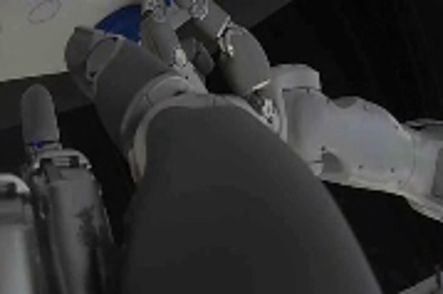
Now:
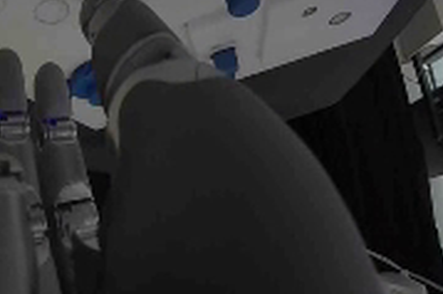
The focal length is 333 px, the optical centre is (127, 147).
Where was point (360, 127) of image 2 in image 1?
out of view
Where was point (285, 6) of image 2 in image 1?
out of view
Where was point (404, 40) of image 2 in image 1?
out of view
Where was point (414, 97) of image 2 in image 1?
out of view
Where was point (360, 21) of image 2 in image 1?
out of view
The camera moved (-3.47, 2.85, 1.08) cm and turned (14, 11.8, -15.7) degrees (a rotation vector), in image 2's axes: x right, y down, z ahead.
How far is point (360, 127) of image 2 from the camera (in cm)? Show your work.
Match in image 1: out of view, so can't triangulate
Depth by eye: about 120.1 cm
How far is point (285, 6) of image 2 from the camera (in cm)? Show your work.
Match in image 1: out of view, so can't triangulate
Depth by eye: about 23.7 cm
